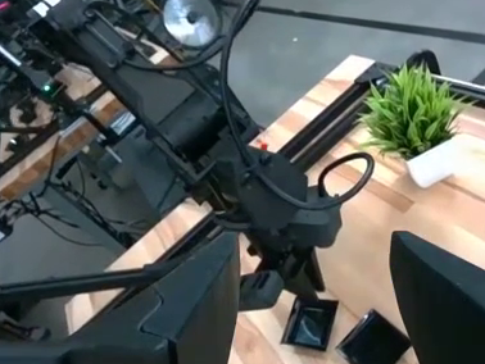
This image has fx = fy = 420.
How far is the small black plate at (x=374, y=345) from where the fingertips are? Answer in mm. About 385 millimetres.
